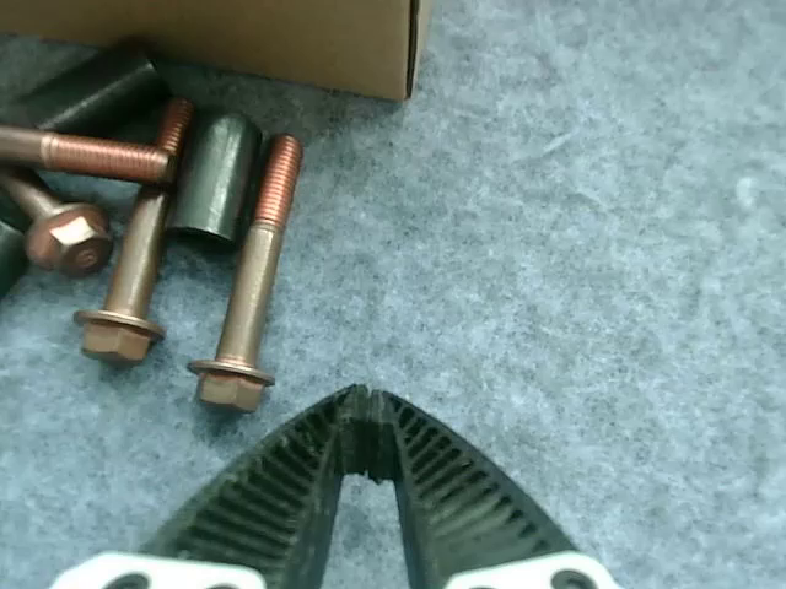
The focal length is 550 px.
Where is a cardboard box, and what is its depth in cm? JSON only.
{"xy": [356, 46], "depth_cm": 14.1}
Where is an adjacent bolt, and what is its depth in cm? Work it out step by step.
Location: (69, 239)
Opposite edges: (29, 258), (60, 202)
Size in the image = sqrt((60 - 29)^2 + (258 - 202)^2) = 64 px
Physical size ≈ 1.6 cm
Distance = focal length * physical size / size in the image = 550 * 1.6 / 64 = 13.8 cm
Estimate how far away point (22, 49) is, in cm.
16.5
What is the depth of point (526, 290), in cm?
15.1
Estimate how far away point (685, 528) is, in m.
0.138
